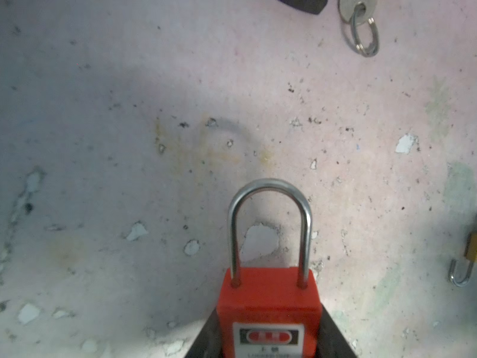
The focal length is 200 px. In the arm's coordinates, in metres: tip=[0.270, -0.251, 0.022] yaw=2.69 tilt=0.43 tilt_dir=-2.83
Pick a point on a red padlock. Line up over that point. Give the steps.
Red padlock: pixel (269, 307)
Where the gripper would land: (265, 312)
Gap right in the image ~ -0.006 m (measured in the arm's xy plane; from this camera angle, the point appears right of the landing spot)
Gap up in the image ~ 0.019 m
Image right, in the arm's axes = (cos(yaw), sin(yaw)) = (cos(2.69), sin(2.69)) = (-0.900, 0.436)
Image up, in the arm's axes = (-sin(yaw), cos(yaw)) = (-0.436, -0.900)
Move = gap right * image right + gap up * image up = -0.006 * (-0.900, 0.436) + 0.019 * (-0.436, -0.900) = (-0.003, -0.020) m
Goal = tip + move = (0.270, -0.251) + (-0.003, -0.020) = (0.267, -0.271) m
Length of the move = sqrt((-0.003)**2 + (-0.020)**2) = 0.02022 m
Lined up before moving (within 0.02 m)? 0.02022 >= 0.02, so no
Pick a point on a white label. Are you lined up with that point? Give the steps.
White label: pixel (260, 339)
Where the gripper would land: (265, 312)
Gap right in the image ~ -0.009 m
Gap up in the image ~ 0.007 m (measured in the arm's xy plane; from this camera angle, the point appears below the landing spot)
Image right, in the arm's axes = (cos(yaw), sin(yaw)) = (cos(2.69), sin(2.69)) = (-0.900, 0.436)
Image up, in the arm's axes = (-sin(yaw), cos(yaw)) = (-0.436, -0.900)
Move = gap right * image right + gap up * image up = -0.009 * (-0.900, 0.436) + 0.007 * (-0.436, -0.900) = (0.005, -0.010) m
Goal = tip + move = (0.270, -0.251) + (0.005, -0.010) = (0.275, -0.261) m
Length of the move = sqrt(0.005**2 + (-0.010)**2) = 0.011 m
Lined up (within 0.02 m)? 0.011 < 0.02, so yes
